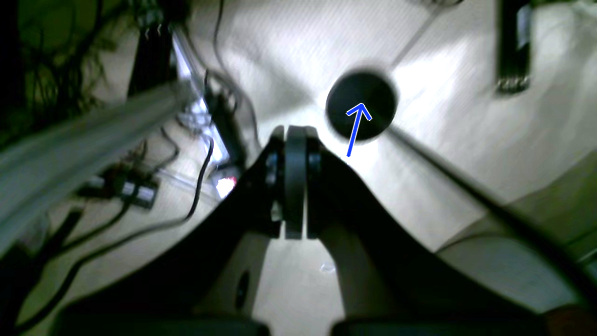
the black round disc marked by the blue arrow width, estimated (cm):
21.5
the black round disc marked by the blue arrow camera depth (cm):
76.9
